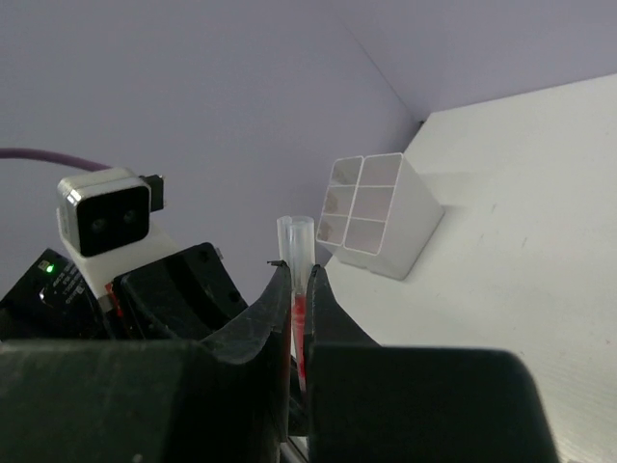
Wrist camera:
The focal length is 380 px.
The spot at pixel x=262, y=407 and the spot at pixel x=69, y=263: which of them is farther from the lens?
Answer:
The spot at pixel x=69, y=263
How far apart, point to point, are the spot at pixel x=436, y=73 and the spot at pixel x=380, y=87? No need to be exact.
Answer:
Roughly 14 cm
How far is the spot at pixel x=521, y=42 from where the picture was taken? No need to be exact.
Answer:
Roughly 60 cm
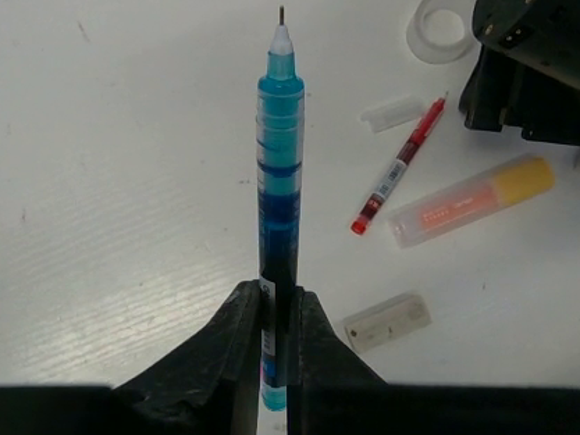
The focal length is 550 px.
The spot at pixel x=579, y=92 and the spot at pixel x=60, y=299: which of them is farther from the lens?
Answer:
The spot at pixel x=60, y=299
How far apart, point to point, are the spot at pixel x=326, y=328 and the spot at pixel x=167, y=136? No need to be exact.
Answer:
Roughly 29 cm
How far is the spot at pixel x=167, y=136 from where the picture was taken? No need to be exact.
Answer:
Roughly 37 cm
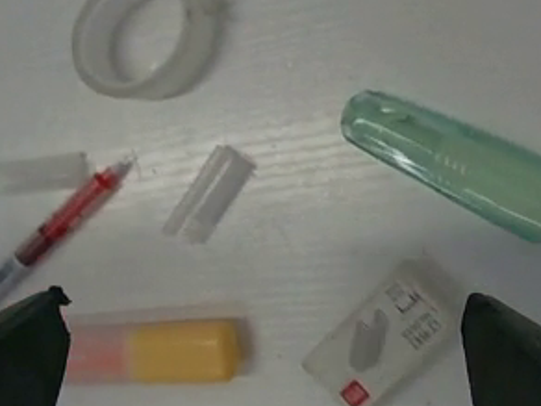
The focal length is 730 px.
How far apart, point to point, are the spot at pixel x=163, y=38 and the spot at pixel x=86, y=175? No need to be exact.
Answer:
Roughly 7 cm
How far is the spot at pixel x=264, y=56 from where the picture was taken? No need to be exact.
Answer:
Roughly 28 cm
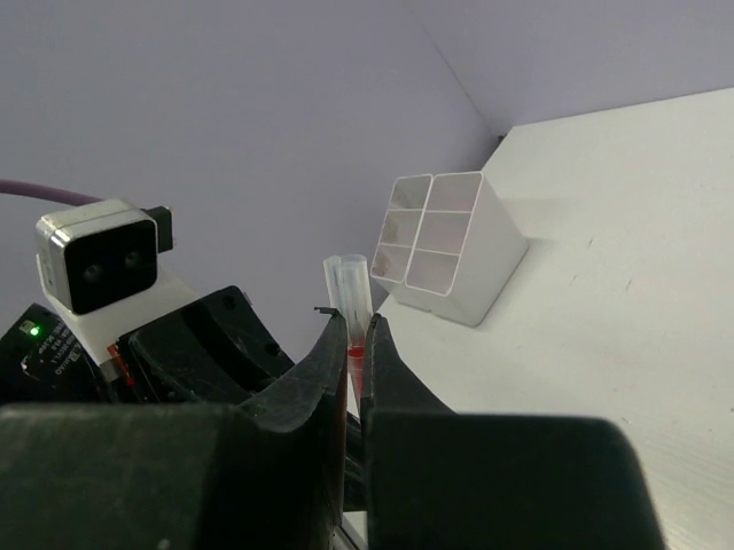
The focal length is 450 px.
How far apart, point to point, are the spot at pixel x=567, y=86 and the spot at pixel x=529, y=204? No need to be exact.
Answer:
Roughly 21 cm
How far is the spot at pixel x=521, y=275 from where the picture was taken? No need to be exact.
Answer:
Roughly 59 cm
